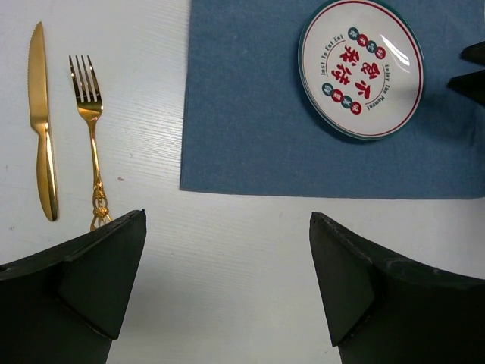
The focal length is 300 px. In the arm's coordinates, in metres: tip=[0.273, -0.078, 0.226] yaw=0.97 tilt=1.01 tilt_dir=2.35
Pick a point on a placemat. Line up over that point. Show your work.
Placemat: at (256, 139)
Where the gripper would land: (182, 216)
Gap right in the picture ≈ 0.089 m
Gap up in the picture ≈ 0.096 m
Picture right, in the arm's axes = (cos(yaw), sin(yaw)) = (cos(0.97), sin(0.97)) = (0.565, 0.825)
Picture up, in the arm's axes = (-sin(yaw), cos(yaw)) = (-0.825, 0.565)
Move = gap right * picture right + gap up * picture up = 0.089 * (0.565, 0.825) + 0.096 * (-0.825, 0.565) = (-0.029, 0.128) m
Target = tip + move = (0.273, -0.078) + (-0.029, 0.128) = (0.244, 0.050) m
Length of the move = sqrt((-0.029)^2 + 0.128^2) = 0.131 m
Lined up to begin with (within 0.02 m)? 0.131 >= 0.02, so no
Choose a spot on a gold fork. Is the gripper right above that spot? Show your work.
Gold fork: at (89, 108)
Where the gripper would land: (182, 216)
Gap right in the picture ≈ -0.108 m
Gap up in the picture ≈ 0.122 m
Picture right, in the arm's axes = (cos(yaw), sin(yaw)) = (cos(0.97), sin(0.97)) = (0.565, 0.825)
Picture up, in the arm's axes = (-sin(yaw), cos(yaw)) = (-0.825, 0.565)
Move = gap right * picture right + gap up * picture up = -0.108 * (0.565, 0.825) + 0.122 * (-0.825, 0.565) = (-0.162, -0.020) m
Target = tip + move = (0.273, -0.078) + (-0.162, -0.020) = (0.111, -0.098) m
Length of the move = sqrt((-0.162)^2 + (-0.020)^2) = 0.163 m
Lined up (within 0.02 m)? 0.163 >= 0.02, so no
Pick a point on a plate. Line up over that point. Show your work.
Plate: at (361, 64)
Where the gripper would land: (182, 216)
Gap right in the picture ≈ 0.243 m
Gap up in the picture ≈ 0.213 m
Picture right, in the arm's axes = (cos(yaw), sin(yaw)) = (cos(0.97), sin(0.97)) = (0.565, 0.825)
Picture up, in the arm's axes = (-sin(yaw), cos(yaw)) = (-0.825, 0.565)
Move = gap right * picture right + gap up * picture up = 0.243 * (0.565, 0.825) + 0.213 * (-0.825, 0.565) = (-0.038, 0.321) m
Target = tip + move = (0.273, -0.078) + (-0.038, 0.321) = (0.235, 0.243) m
Length of the move = sqrt((-0.038)^2 + 0.321^2) = 0.323 m
Lined up to begin with (within 0.02 m)? 0.323 >= 0.02, so no
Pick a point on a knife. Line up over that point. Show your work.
Knife: at (38, 73)
Where the gripper would land: (182, 216)
Gap right in the picture ≈ -0.160 m
Gap up in the picture ≈ 0.154 m
Picture right, in the arm's axes = (cos(yaw), sin(yaw)) = (cos(0.97), sin(0.97)) = (0.565, 0.825)
Picture up, in the arm's axes = (-sin(yaw), cos(yaw)) = (-0.825, 0.565)
Move = gap right * picture right + gap up * picture up = -0.160 * (0.565, 0.825) + 0.154 * (-0.825, 0.565) = (-0.217, -0.045) m
Target = tip + move = (0.273, -0.078) + (-0.217, -0.045) = (0.056, -0.123) m
Length of the move = sqrt((-0.217)^2 + (-0.045)^2) = 0.222 m
Lined up to begin with (within 0.02 m)? 0.222 >= 0.02, so no
